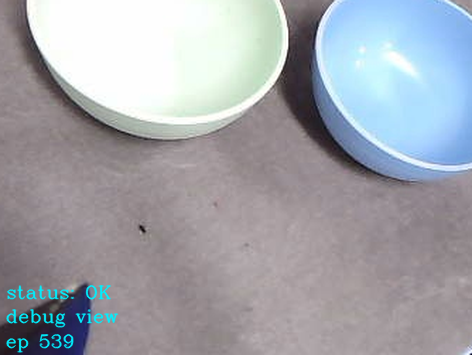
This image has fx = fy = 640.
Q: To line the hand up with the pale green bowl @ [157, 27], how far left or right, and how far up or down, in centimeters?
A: left by 9.4 centimetres; up by 1.7 centimetres
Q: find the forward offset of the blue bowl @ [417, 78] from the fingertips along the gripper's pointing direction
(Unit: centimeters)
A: 33.4 centimetres
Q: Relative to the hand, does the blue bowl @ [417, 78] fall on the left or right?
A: right
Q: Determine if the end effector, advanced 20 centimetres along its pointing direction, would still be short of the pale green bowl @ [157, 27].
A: yes
